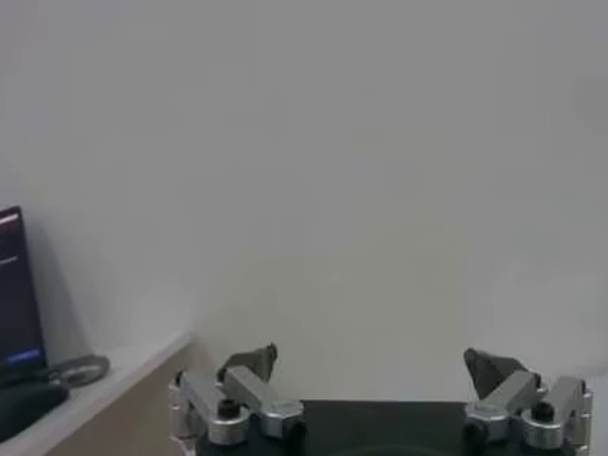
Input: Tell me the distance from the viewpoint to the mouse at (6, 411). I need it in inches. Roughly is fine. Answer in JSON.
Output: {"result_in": 19}
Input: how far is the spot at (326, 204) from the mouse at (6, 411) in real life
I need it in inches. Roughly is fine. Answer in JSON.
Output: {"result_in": 16}
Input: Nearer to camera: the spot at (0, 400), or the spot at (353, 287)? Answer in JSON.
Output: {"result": "spot at (0, 400)"}
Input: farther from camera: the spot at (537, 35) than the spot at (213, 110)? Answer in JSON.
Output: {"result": false}
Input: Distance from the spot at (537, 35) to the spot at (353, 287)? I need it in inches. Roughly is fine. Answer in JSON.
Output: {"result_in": 15}
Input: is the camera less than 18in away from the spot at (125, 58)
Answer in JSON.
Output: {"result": false}
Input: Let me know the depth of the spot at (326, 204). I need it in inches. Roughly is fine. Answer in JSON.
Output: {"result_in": 25}
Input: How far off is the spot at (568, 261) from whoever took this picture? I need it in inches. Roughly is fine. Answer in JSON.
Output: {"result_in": 23}
